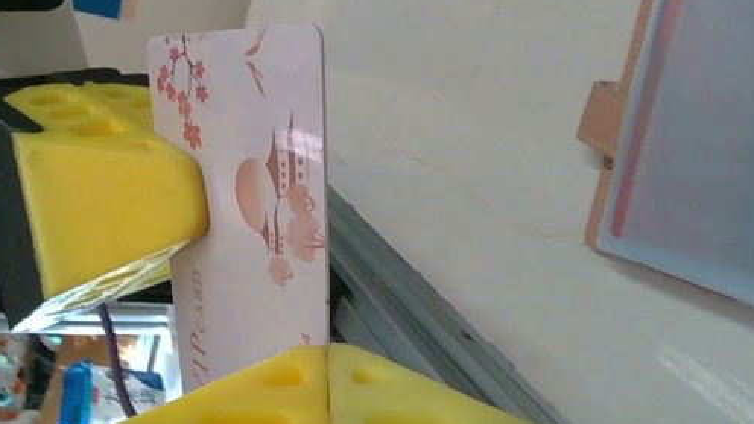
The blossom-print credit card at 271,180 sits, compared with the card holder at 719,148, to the left in the photo.
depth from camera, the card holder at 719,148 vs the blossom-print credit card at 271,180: farther
